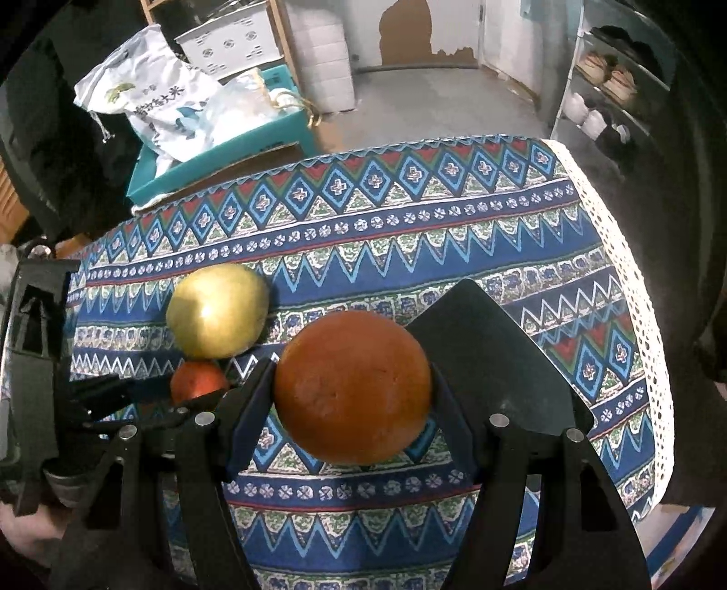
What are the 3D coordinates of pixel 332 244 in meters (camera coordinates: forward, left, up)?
(0.236, 0.016, 0.042)

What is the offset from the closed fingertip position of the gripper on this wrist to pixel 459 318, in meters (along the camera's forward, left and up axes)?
(0.060, -0.075, 0.019)

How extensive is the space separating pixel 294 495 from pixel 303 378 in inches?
4.93

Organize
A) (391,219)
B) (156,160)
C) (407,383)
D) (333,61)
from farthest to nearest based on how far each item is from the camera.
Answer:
1. (333,61)
2. (156,160)
3. (391,219)
4. (407,383)

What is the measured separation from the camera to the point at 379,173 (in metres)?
0.242

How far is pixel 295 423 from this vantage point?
94 millimetres

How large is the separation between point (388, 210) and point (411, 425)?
18.9 centimetres

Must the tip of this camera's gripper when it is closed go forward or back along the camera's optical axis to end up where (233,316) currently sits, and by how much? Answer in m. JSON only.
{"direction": "forward", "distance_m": 0.042}

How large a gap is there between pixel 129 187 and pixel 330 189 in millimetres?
416

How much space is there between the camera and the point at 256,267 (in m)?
0.238

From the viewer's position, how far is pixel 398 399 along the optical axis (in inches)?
3.54

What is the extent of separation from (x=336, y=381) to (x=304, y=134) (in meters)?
0.425

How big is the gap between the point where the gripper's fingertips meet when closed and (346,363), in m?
0.037

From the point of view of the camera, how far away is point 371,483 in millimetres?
154

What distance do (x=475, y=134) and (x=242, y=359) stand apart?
1026 millimetres

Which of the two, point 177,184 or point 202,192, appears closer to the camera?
point 202,192

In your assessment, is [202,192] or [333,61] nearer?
[202,192]

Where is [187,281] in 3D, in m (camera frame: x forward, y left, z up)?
(0.175, 0.116, 0.009)

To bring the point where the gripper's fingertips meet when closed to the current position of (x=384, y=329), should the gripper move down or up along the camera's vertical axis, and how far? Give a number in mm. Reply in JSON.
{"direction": "up", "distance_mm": 23}

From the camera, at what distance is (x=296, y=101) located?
1.173 feet

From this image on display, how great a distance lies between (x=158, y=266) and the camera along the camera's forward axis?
25.1cm

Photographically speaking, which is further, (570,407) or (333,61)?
(333,61)

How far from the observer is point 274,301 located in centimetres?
22.5

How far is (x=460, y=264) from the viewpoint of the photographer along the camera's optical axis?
21.3 centimetres

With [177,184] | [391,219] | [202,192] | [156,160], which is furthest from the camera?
[156,160]

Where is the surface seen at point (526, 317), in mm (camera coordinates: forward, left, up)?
(183, -133, -18)

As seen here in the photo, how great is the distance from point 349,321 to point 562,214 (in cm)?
23.5
